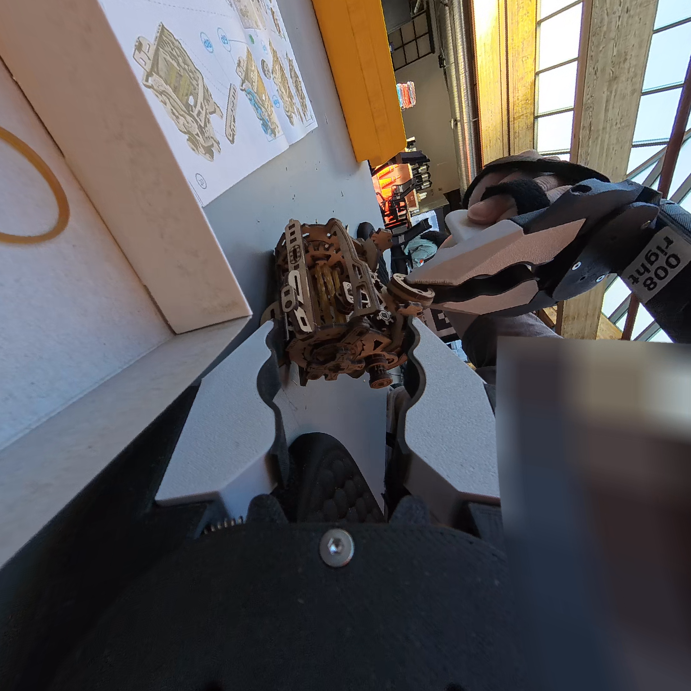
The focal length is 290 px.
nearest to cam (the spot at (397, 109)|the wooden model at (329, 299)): The wooden model at (329, 299)
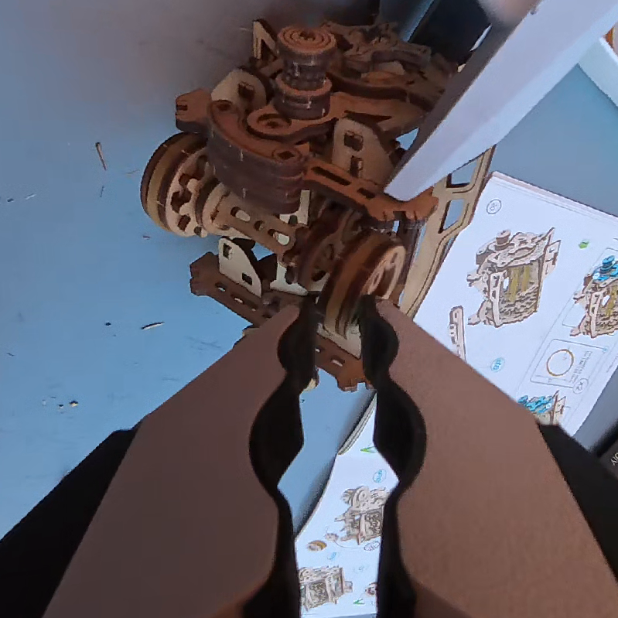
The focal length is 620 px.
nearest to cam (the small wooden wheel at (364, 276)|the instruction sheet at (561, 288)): The small wooden wheel
